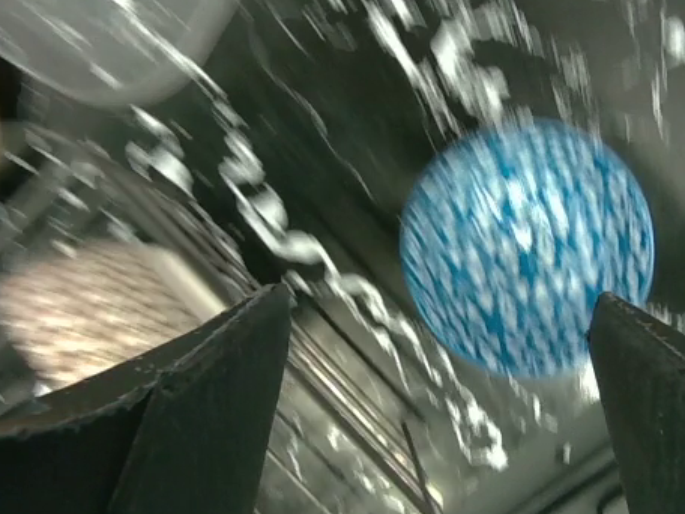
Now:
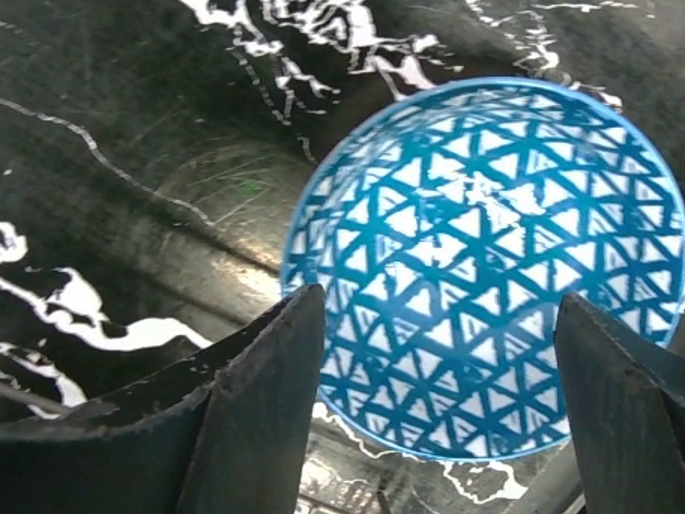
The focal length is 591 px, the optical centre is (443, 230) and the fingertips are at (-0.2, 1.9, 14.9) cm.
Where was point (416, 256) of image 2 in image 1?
[485, 244]
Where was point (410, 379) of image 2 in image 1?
[459, 315]
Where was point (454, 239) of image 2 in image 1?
[511, 242]
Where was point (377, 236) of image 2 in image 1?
[465, 221]
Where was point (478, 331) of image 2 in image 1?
[509, 305]
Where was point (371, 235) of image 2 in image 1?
[461, 218]
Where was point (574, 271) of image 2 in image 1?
[581, 283]
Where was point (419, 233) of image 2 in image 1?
[491, 230]
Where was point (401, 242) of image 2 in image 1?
[478, 231]
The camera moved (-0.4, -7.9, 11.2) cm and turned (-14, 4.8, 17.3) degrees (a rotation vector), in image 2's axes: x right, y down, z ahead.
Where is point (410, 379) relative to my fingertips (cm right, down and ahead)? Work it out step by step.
In image 1: (459, 315)
Lens distortion: small
Without the rotation = (459, 315) rotated by (14, -4.8, -17.3) degrees = (413, 171)
Shift in y = 171 - 379 = -208 px
Pixels from centre = 171 - 230 = -59 px
Depth = (focal length * move down - pixels from centre * move ahead) / shift = (591 * (-7.9) - (-59) * 11.2) / (-208) = (-4668.9 - (-660.8)) / (-208) = -4008.1 / (-208) = 19.3 cm
Right of the camera = (x - centre x) * depth / focal length = (410 - 443) * 19.3 / 591 = -1.1 cm
Down from the camera = (y - centre y) * depth / focal length = (379 - 230) * 19.3 / 591 = 4.9 cm
Offset = (right, down, depth) - fingertips = (-1.1, 4.9, 19.3) - (-0.2, 1.9, 14.9) = (-0.9, 3.0, 4.4) cm
Between the fingers? no
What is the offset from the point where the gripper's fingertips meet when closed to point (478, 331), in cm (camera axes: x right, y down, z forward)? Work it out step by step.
In image 1: (509, 305)
Lens distortion: small
Without the rotation = (509, 305) rotated by (14, -4.8, -17.3) degrees = (457, 146)
Shift in y = 146 - 331 = -185 px
Pixels from centre = 146 - 230 = -84 px
Depth = (focal length * move down - pixels from centre * move ahead) / shift = (591 * (-7.9) - (-84) * 11.2) / (-185) = (-4668.9 - (-940.8)) / (-185) = -3728.1 / (-185) = 20.2 cm
Right of the camera = (x - centre x) * depth / focal length = (478 - 443) * 20.2 / 591 = 1.2 cm
Down from the camera = (y - centre y) * depth / focal length = (331 - 230) * 20.2 / 591 = 3.5 cm
Offset = (right, down, depth) - fingertips = (1.2, 3.5, 20.2) - (-0.2, 1.9, 14.9) = (1.4, 1.6, 5.3) cm
Between the fingers? no
